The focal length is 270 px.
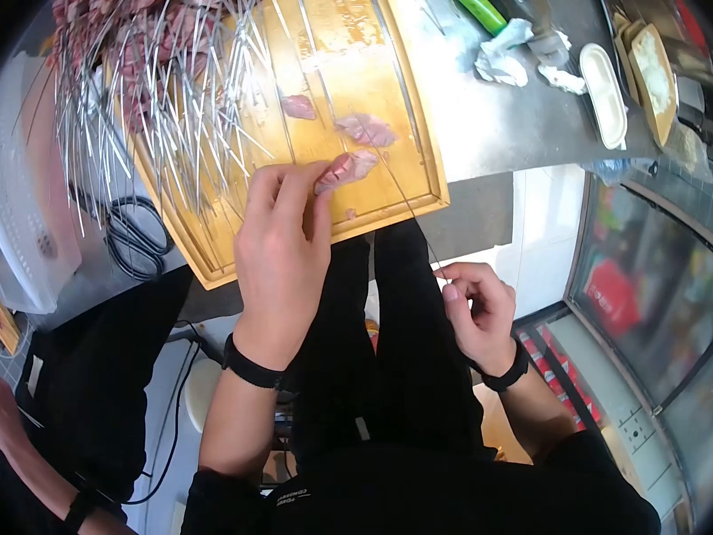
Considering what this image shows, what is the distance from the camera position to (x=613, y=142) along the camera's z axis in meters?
0.214

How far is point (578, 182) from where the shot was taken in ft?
3.530

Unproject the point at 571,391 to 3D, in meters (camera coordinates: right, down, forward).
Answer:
(1.301, 0.752, 1.152)

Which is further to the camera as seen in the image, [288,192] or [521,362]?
[521,362]

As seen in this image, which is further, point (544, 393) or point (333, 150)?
point (544, 393)

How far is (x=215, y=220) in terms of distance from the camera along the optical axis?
0.756 feet

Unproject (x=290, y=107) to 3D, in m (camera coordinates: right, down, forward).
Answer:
(-0.053, -0.126, 0.185)

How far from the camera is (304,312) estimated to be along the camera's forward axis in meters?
0.200

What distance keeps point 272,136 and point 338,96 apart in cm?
6.4

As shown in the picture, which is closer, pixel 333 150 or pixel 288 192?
pixel 288 192

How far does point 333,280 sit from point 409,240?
0.231 meters

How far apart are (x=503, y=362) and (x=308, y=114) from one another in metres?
0.306

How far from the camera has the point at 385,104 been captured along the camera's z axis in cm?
20.1

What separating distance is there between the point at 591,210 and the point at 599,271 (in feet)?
1.237

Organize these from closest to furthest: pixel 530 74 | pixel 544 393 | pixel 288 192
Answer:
pixel 288 192 → pixel 530 74 → pixel 544 393

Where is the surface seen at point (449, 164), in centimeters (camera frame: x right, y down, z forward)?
(9.0, -10.1, 24.3)

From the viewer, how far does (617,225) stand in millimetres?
942

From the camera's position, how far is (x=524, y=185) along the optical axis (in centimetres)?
107.9

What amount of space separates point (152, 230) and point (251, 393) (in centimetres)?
19.4

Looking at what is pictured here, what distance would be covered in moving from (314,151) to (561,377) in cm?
182.5

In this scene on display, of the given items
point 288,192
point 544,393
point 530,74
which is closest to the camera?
point 288,192

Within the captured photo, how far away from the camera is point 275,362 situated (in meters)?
0.204

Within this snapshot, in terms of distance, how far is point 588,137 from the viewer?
0.236 meters
